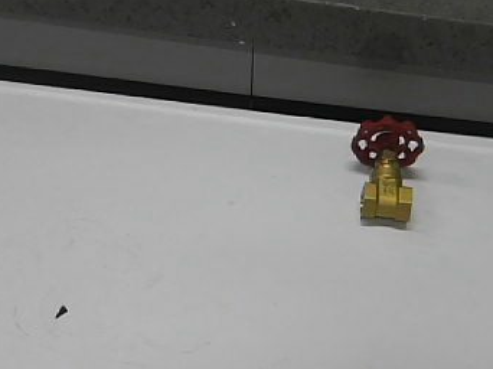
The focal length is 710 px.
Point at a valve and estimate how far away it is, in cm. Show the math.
Location: (387, 144)
Edges: (382, 216), (390, 116)
Span in the image = √((390 − 382)² + (216 − 116)²) = 100 px
True span ≈ 7.1 cm
Distance = focal length × true span ÷ span in the image = 710 × 7.1 ÷ 100 = 50.4 cm
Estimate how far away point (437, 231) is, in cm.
49.1
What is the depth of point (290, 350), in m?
0.404
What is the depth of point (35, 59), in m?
0.557
